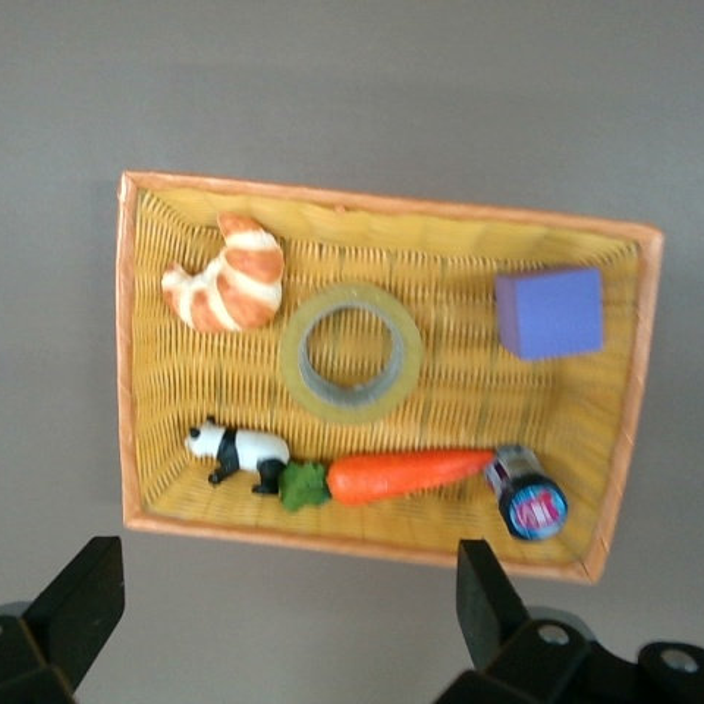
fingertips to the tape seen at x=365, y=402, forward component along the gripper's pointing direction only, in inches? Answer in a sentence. The approach depth from the fingertips to the tape seen at x=365, y=402 is about 11.5 inches.
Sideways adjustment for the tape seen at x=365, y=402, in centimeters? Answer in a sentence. Laterally, the tape seen at x=365, y=402 lies away from the gripper tips by 4.2 centimeters to the right.
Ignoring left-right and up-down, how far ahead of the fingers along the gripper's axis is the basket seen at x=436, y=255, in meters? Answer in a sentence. The forward distance from the fingertips along the gripper's axis to the basket seen at x=436, y=255 is 0.318 meters.
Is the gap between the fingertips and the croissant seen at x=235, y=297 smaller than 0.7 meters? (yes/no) Yes.
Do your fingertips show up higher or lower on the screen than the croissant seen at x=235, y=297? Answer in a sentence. In the frame, the fingertips appear lower than the croissant seen at x=235, y=297.
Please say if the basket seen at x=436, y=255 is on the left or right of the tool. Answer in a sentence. Relative to my fingers, the basket seen at x=436, y=255 is on my right.
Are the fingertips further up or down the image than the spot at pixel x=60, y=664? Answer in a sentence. In the image, the fingertips appear further up.
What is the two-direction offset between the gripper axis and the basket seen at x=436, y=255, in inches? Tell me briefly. Move 4.0 inches to the right and 4.7 inches up.
